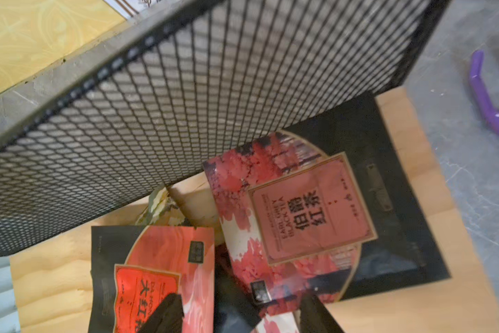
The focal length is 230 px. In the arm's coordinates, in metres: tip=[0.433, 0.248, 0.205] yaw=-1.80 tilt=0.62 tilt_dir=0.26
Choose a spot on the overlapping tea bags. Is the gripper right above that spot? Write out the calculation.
Overlapping tea bags: at (311, 216)
Where the gripper would land: (254, 282)
Gap right in the picture ≈ 0.028 m
Gap up in the picture ≈ 0.032 m
Picture right, in the arm's axes = (cos(yaw), sin(yaw)) = (cos(-1.80), sin(-1.80)) = (-0.227, -0.974)
Picture up, in the arm's axes = (-sin(yaw), cos(yaw)) = (0.974, -0.227)
Move = gap right × picture right + gap up × picture up = 0.028 × (-0.227, -0.974) + 0.032 × (0.974, -0.227) = (0.025, -0.035) m
Target = tip + move = (0.433, 0.248) + (0.025, -0.035) = (0.458, 0.213) m
Distance to move = √(0.025² + (-0.035)²) = 0.043 m
Lined up (within 0.02 m)? 0.043 ≥ 0.02, so no
